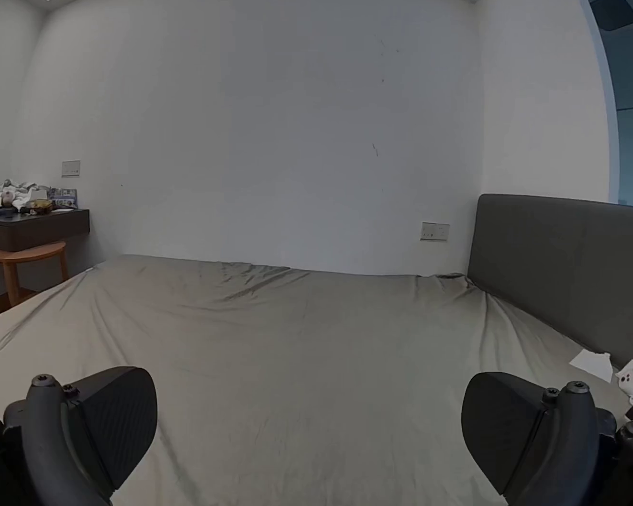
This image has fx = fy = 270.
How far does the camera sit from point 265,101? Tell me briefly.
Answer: Somewhere near 1.21 m.
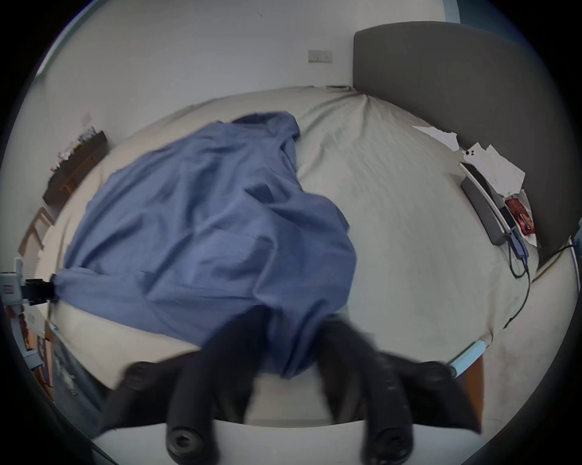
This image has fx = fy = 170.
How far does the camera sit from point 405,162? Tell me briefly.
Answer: Somewhere near 0.26 m.
